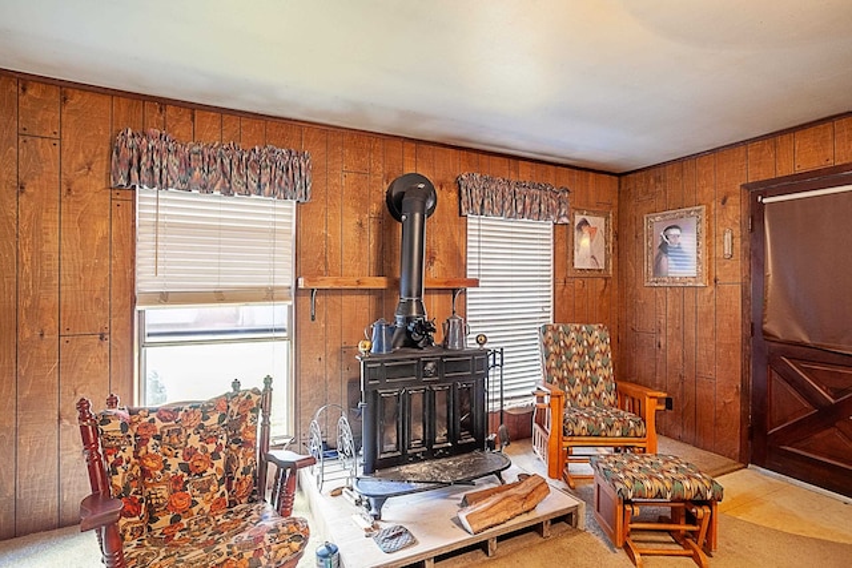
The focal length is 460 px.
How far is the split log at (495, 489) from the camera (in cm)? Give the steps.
Edge pixels: (460, 502), (530, 476)
Real span ≈ 43.4 cm
Span in pixels = √((530 − 460)² + (502 − 476)²) = 75 px
Depth = focal length × real span ÷ span in pixels = 460 × 43.4 ÷ 75 = 266.2 cm
